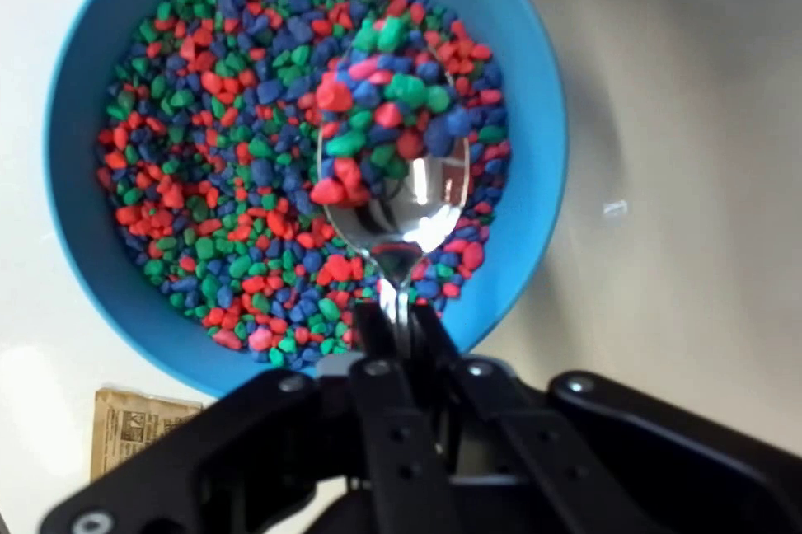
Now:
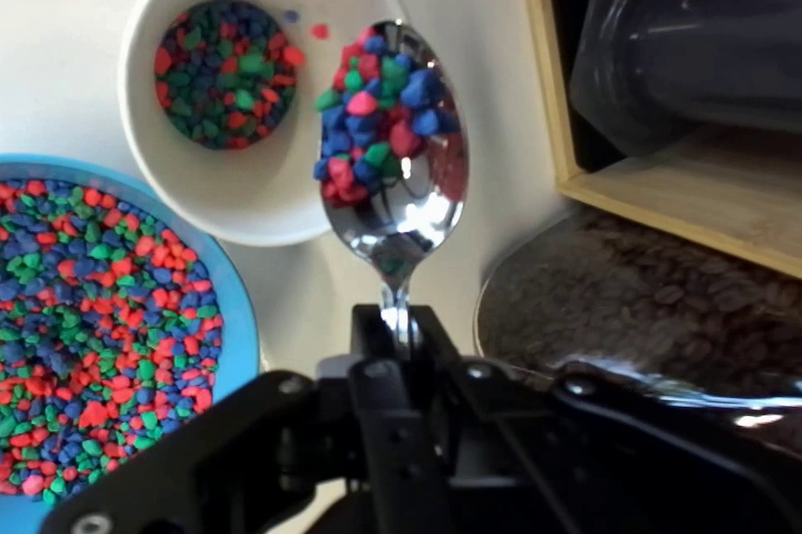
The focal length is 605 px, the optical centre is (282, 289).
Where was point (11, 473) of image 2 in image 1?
[238, 323]
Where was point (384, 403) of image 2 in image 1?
on the gripper
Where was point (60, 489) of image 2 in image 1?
[290, 350]
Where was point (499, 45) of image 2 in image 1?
out of view
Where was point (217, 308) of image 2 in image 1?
[504, 130]
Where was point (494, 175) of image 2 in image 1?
out of view
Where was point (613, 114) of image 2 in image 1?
out of view
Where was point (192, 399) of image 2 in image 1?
[459, 255]
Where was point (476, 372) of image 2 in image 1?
on the gripper
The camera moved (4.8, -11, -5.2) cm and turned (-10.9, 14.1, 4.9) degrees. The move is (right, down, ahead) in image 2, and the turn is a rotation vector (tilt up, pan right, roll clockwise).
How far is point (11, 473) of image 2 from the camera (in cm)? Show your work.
Match in image 1: (238, 323)
Lens distortion: small
Without the rotation = (238, 323) rotated by (10.9, -14.1, -4.9) degrees = (79, 216)
Shift in y = 216 − 473 = -257 px
Pixels from centre = 216 − 289 = -73 px
Depth = (focal length × move down − pixels from centre × move ahead) ÷ shift = (605 × (-11) − (-73) × (-5.2)) ÷ (-257) = (-6655 − 379.6) ÷ (-257) = -7034.6 ÷ (-257) = 27.4 cm
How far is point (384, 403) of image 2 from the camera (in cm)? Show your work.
Match in image 1: it moves with the camera, so can't triangulate
Depth ≈ 11.4 cm
